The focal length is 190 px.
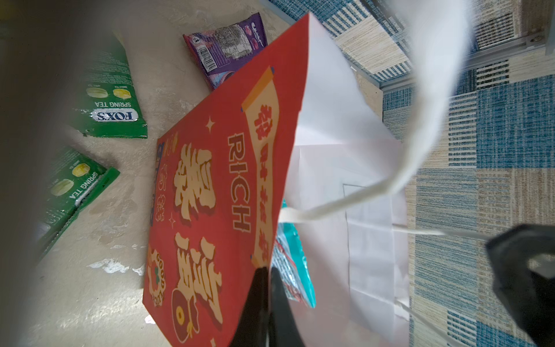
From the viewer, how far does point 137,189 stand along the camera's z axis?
26.9 centimetres

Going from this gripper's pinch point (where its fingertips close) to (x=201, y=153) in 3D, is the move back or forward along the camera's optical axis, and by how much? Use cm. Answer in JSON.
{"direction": "forward", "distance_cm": 5.3}

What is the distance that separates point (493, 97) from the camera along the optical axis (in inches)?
21.59

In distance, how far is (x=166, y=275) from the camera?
0.617 feet

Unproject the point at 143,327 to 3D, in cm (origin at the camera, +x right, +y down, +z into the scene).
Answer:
(-17.4, 21.1, 27.3)

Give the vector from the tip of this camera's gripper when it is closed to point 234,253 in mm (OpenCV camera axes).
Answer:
(-16, -8, 9)

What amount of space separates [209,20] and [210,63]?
0.086m

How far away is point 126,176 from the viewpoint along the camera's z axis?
26.2cm

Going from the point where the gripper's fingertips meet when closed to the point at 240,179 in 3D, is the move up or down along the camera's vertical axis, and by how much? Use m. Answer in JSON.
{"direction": "up", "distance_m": 0.045}

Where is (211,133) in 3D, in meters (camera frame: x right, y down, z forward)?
(-0.039, -0.022, 0.136)

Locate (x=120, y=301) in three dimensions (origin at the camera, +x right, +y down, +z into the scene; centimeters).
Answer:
(-19.4, 16.7, 25.8)

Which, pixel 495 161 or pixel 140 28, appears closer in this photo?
pixel 140 28

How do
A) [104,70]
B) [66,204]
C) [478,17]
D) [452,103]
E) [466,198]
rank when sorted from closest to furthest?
[66,204] → [104,70] → [478,17] → [466,198] → [452,103]

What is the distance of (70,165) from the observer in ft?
0.693

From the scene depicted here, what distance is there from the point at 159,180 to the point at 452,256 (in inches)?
32.40

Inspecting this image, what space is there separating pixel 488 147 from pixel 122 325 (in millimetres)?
909

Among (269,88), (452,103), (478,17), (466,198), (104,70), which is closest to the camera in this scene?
(269,88)

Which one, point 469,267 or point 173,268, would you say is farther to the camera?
point 469,267

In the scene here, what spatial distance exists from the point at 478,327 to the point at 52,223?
96.0 cm

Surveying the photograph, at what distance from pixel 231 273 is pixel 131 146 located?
24.5 cm

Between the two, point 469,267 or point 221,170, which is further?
point 469,267

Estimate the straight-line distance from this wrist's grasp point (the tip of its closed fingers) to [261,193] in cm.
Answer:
4.0

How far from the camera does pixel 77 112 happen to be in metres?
0.211

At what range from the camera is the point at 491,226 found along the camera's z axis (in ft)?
1.752

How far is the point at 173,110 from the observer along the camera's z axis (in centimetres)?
29.6

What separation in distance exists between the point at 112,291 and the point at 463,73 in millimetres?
981

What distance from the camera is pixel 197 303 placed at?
133mm
